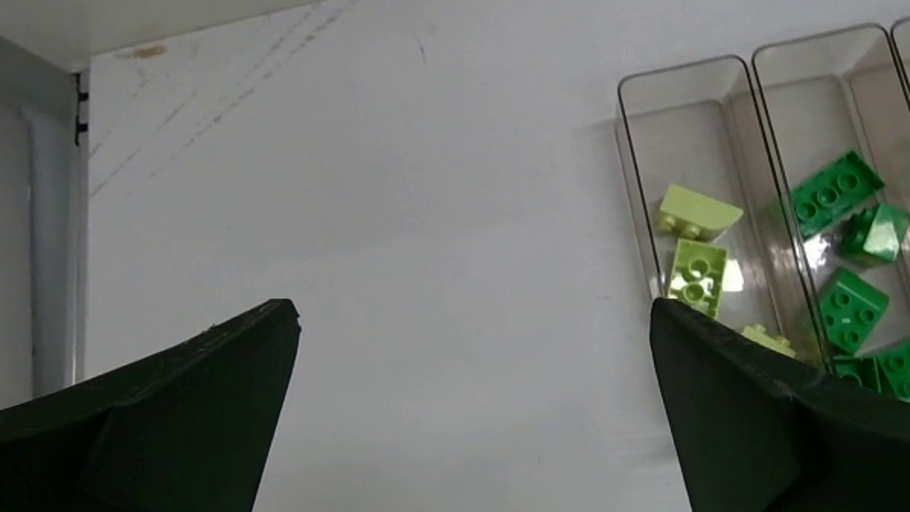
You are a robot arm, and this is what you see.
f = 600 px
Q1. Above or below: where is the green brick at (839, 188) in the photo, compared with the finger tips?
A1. Above

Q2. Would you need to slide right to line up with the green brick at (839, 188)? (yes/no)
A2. Yes

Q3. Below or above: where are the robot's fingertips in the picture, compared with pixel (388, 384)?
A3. Above

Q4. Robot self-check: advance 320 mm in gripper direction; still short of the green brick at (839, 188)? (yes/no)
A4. No

